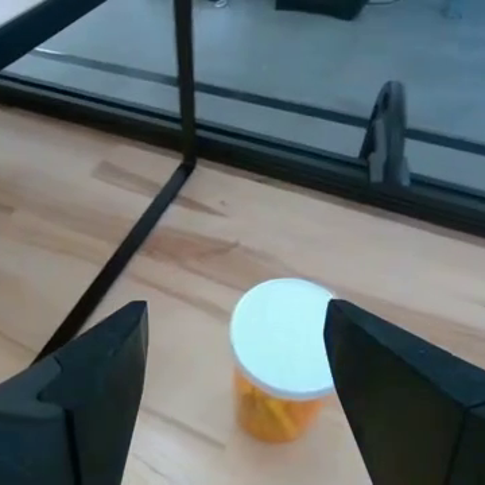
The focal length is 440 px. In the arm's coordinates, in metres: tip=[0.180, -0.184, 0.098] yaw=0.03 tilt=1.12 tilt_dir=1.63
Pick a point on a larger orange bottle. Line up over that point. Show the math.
Larger orange bottle: pixel (282, 359)
Where the gripper would land: (239, 459)
Error right in the image ≈ 0.015 m
Error up in the image ≈ 0.014 m
Image right, in the arm's axes = (cos(yaw), sin(yaw)) = (cos(0.03), sin(0.03)) = (1.000, 0.030)
Image up, in the arm's axes = (-sin(yaw), cos(yaw)) = (-0.030, 1.000)
Move = error right * image right + error up * image up = 0.015 * (1.000, 0.030) + 0.014 * (-0.030, 1.000) = (0.015, 0.014) m
Goal = tip + move = (0.180, -0.184) + (0.015, 0.014) = (0.195, -0.170) m
Distance to move = sqrt(0.015^2 + 0.014^2) = 0.021 m
Lined up before moving (within 0.02 m)? 0.021 >= 0.02, so no
